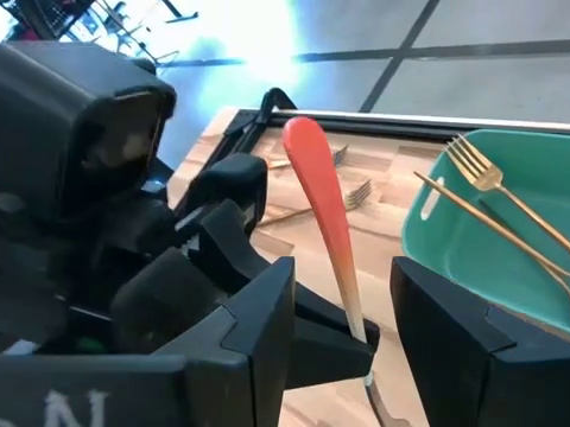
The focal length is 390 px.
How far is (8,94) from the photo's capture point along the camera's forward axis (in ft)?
0.364

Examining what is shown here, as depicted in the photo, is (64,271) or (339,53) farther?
(339,53)

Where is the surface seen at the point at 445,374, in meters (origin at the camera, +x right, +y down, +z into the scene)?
(0.032, 0.032, 0.074)

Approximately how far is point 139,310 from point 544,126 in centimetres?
43.4

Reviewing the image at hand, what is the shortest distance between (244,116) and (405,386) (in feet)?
1.764

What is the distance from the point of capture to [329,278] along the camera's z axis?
0.457 metres

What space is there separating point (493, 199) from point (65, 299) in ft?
1.253

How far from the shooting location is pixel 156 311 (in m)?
0.117

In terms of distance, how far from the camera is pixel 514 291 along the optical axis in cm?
32.9

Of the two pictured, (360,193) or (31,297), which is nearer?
(31,297)

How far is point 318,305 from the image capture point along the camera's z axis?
0.451 ft

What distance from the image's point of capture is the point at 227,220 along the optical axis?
0.517ft

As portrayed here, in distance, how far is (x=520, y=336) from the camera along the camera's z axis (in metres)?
0.062

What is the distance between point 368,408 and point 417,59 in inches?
72.91

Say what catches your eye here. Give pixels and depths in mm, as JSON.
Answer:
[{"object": "gold fork", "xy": [477, 166], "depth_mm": 347}]

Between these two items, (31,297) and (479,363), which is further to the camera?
(31,297)

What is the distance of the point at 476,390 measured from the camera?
0.064 m

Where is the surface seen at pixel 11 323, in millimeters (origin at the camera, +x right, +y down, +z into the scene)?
(-92, 37, 138)
